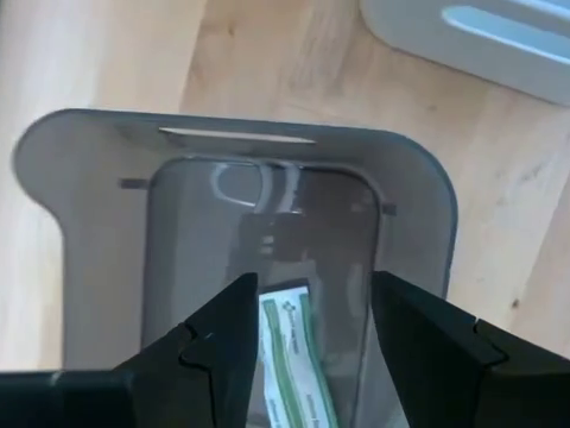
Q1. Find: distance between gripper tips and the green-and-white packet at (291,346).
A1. About 99 mm.

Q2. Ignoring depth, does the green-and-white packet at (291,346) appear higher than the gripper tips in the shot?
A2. No.

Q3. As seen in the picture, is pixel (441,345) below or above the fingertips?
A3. Below.

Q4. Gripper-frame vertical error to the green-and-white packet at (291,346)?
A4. Down: 74 mm.

